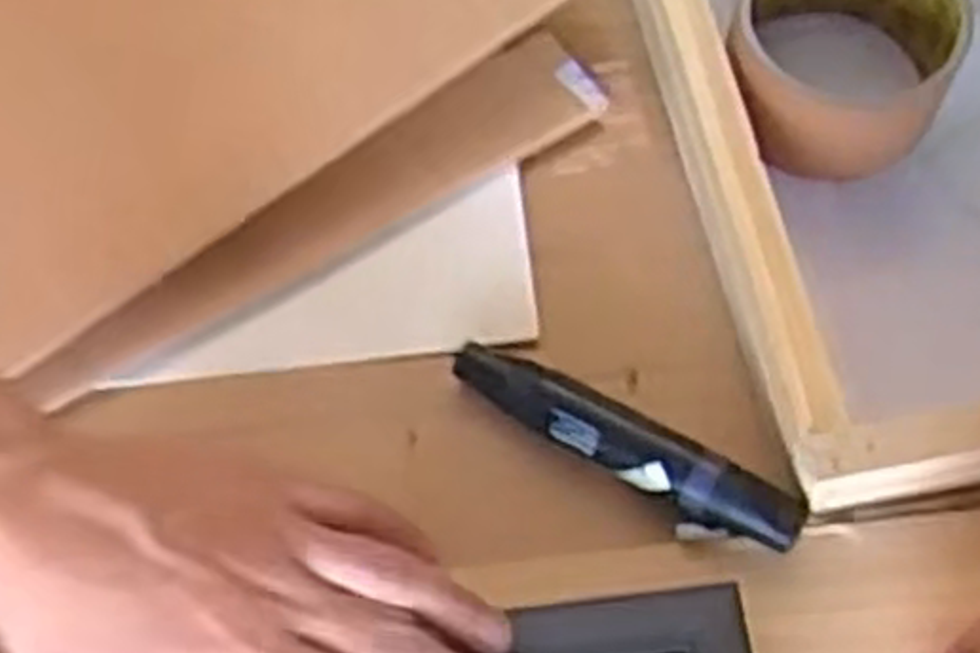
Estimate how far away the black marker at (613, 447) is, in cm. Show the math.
Edges: (452, 358), (797, 540)
Actual size parallel to the image plane ≈ 13.6 cm
Size in pixels = √((797 - 452)² + (540 - 358)²) = 390 px
Focal length ≈ 1400 px
Distance from the camera = focal length · actual size / size in pixels = 1400 · 13.6 / 390 = 48.8 cm
